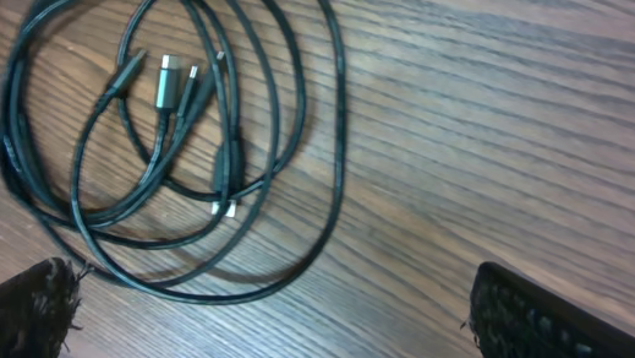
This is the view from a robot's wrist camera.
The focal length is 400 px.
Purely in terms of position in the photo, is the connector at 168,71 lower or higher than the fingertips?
The connector at 168,71 is higher in the photo.
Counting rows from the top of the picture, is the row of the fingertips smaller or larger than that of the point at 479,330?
The row number is smaller for the fingertips.
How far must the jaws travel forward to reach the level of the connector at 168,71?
Approximately 14.1 centimetres.
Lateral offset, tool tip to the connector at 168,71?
Best guess: 6.3 centimetres left.
